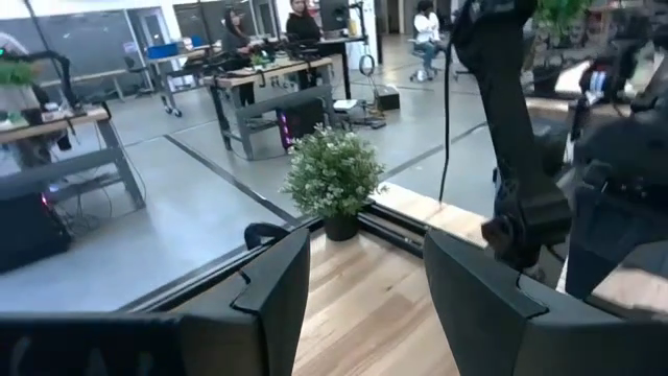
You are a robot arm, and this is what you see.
1. How far is the surface at 388,40 located from the surface at 433,168 in meters?
3.26 meters
2. How far is the surface at 207,278 located from the surface at 259,109 in meters?
3.07 meters
3. How far is the surface at 264,68 located from the surface at 391,165 in meters?
1.67 meters
4. I need to know which is nearer the camera, the surface at 259,109 or the surface at 433,168.
the surface at 433,168
5. Estimate how far from the lens the surface at 264,68 is. I need it in meters.
3.48 meters
6. Depth of the surface at 207,278 from the viewer in meters?
0.60 meters
7. Hey, which is nearer the camera, the surface at 71,149 or the surface at 388,40?
the surface at 71,149
8. Is the surface at 391,165 out past 1.4 meters from the camera? Reply YES or NO.
YES
